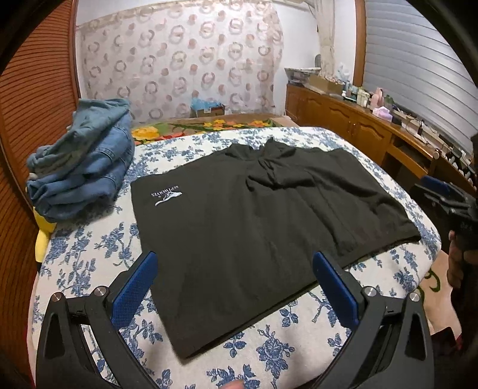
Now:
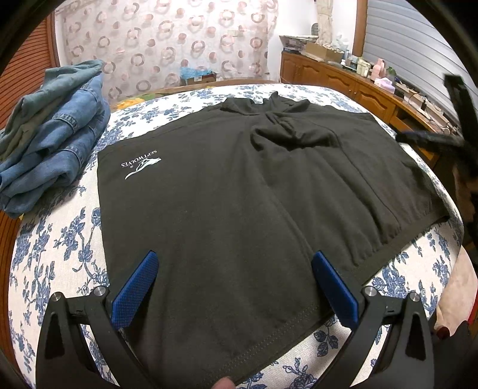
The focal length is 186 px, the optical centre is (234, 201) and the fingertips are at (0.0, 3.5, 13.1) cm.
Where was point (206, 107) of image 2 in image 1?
[215, 151]
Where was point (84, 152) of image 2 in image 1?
[119, 180]
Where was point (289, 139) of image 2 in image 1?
[272, 185]
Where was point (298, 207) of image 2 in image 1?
[275, 230]
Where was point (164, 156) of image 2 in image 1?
[184, 191]
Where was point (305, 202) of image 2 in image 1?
[280, 227]
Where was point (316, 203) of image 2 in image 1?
[288, 227]
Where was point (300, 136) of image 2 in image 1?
[281, 181]
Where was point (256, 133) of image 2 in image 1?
[249, 179]
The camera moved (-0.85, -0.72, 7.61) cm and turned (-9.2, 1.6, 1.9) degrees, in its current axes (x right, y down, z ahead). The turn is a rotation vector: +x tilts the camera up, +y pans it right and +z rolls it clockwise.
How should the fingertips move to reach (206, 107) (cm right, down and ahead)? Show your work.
Match in image 1: (215, 151)
Lens distortion: too large to triangulate
Depth ≈ 24.9 cm
Right of the camera ≈ -4.1 cm
Down from the camera ≈ -14.1 cm
From the fingertips = (right, down, depth) − fingertips = (-4.1, -14.1, 24.9) − (0.0, 3.5, 13.1) = (-4.1, -17.6, 11.8) cm
Would closing now pinch that exact spot? no
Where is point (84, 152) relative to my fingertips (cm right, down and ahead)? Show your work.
Match in image 1: (119, 180)
Lens distortion: too large to triangulate
Depth ≈ 17.1 cm
Right of the camera ≈ -18.8 cm
Down from the camera ≈ -6.2 cm
From the fingertips = (right, down, depth) − fingertips = (-18.8, -6.2, 17.1) − (0.0, 3.5, 13.1) = (-18.8, -9.7, 4.0) cm
Would closing now pinch that exact spot? no
